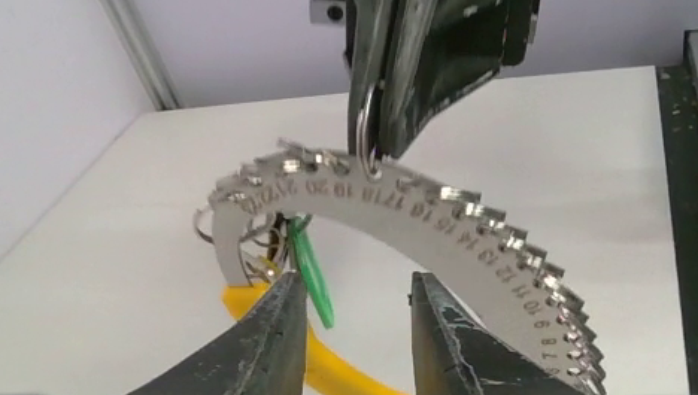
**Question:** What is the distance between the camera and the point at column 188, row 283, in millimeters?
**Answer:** 614 millimeters.

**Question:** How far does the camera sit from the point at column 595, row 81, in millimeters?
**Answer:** 701 millimeters.

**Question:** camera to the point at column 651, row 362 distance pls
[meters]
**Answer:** 0.411 meters.

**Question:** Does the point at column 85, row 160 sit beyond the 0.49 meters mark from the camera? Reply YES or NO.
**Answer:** YES.

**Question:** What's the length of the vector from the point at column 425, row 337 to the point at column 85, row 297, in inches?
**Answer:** 23.5 inches.

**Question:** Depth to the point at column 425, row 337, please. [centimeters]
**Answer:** 11.6 centimeters.

